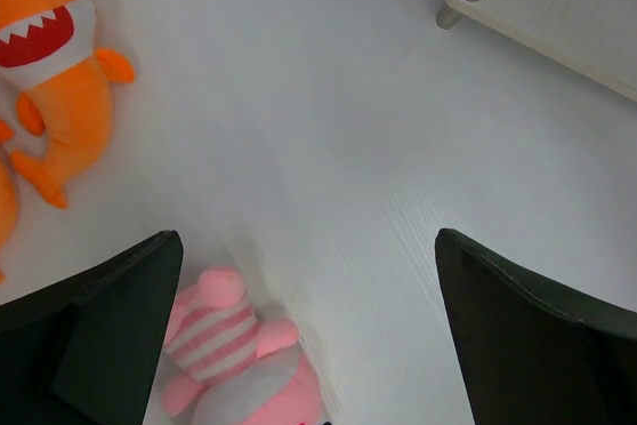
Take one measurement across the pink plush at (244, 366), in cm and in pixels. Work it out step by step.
Actual size ≈ 12.7 cm
Endpoints: (164, 392), (300, 349)
Size in the image = √((300 - 164)² + (392 - 349)²) = 143 px
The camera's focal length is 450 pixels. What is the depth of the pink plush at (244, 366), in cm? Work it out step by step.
Depth = focal length · actual size / size in the image = 450 · 12.7 / 143 = 40.0 cm
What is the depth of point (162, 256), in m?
0.13
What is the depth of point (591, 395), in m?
0.07
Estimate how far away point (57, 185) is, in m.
0.43
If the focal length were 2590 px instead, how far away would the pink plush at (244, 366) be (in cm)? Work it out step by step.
Depth = focal length · actual size / size in the image = 2590 · 12.7 / 143 = 230.0 cm
